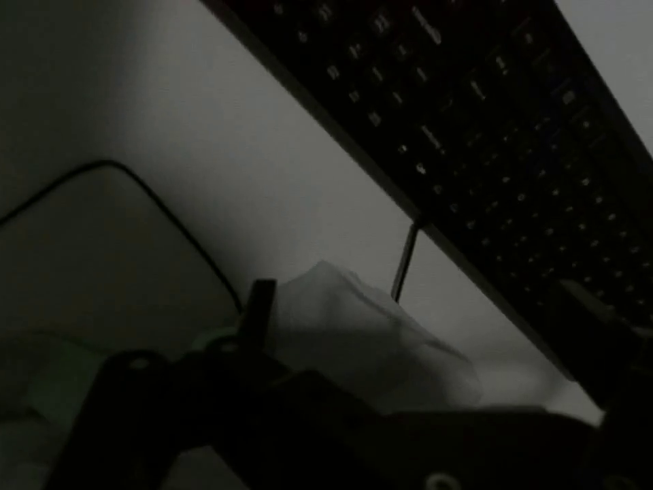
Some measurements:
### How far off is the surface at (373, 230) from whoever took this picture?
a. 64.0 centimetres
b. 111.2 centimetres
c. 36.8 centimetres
c. 36.8 centimetres

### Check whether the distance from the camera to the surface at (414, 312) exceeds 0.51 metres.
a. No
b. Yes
a. No

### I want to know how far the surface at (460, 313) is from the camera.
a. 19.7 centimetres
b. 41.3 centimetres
b. 41.3 centimetres

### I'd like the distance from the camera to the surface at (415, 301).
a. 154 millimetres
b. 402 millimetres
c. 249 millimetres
b. 402 millimetres

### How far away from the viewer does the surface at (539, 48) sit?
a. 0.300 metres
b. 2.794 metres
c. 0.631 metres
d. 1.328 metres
a. 0.300 metres

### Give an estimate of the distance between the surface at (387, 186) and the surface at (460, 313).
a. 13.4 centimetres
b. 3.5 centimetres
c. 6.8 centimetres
a. 13.4 centimetres

